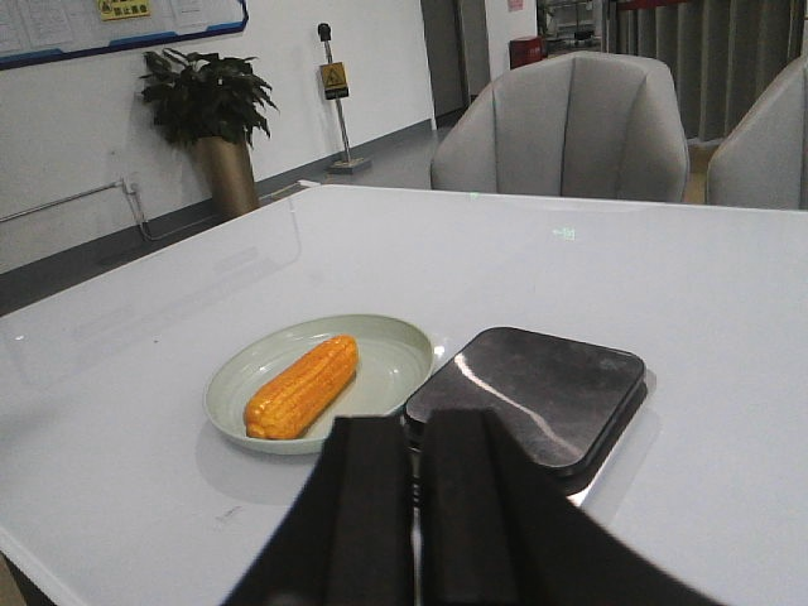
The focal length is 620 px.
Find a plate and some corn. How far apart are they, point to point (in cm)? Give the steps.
Plate: pixel (394, 366), depth ≈ 55.4 cm
Corn: pixel (287, 404), depth ≈ 46.6 cm
Gap in the image plane ≈ 8.1 cm
Depth gap = 55.4 − 46.6 = 8.8 cm
Distance = √(gap in the image plane² + depth gap²) = √(8.1² + 8.8²) = 12.0 cm
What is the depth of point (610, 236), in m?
0.78
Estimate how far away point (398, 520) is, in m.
0.08
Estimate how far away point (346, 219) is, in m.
1.02
